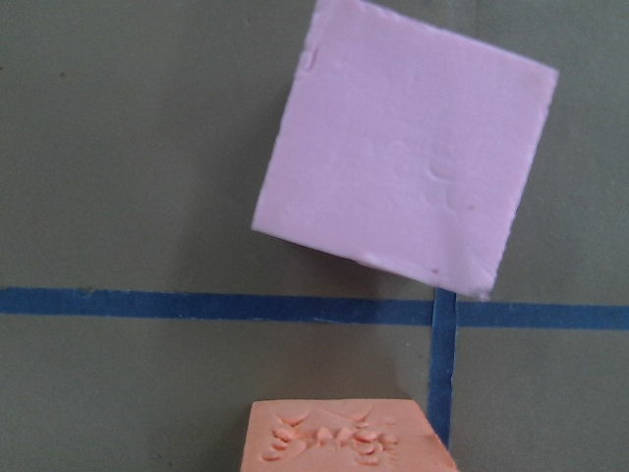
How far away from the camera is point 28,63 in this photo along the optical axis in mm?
159

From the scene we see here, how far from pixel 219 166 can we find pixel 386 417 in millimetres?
106

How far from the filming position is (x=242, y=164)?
0.166 metres

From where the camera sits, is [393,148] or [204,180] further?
[204,180]

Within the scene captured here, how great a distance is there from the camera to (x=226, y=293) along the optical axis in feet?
0.551

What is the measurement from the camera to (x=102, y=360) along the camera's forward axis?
16.6 cm

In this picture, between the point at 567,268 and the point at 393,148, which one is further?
the point at 567,268

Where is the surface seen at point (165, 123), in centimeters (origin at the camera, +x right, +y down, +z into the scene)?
(-5.3, -4.1, 16.3)

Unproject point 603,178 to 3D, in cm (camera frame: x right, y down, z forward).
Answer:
(11.2, -2.3, 17.6)

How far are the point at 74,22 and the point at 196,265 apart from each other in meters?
0.095

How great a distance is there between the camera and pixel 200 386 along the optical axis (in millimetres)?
169

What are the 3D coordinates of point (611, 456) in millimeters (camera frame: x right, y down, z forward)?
(120, 88, 182)

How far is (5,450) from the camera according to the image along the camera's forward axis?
16.6cm

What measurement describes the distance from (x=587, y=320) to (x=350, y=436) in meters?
0.106

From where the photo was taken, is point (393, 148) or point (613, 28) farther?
point (613, 28)

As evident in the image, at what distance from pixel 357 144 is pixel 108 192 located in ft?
0.328

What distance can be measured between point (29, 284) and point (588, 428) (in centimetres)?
22.0

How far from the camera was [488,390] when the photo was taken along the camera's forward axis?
0.581 ft

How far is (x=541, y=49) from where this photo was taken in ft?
0.561

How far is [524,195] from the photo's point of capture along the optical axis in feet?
0.571

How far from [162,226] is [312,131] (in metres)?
0.081
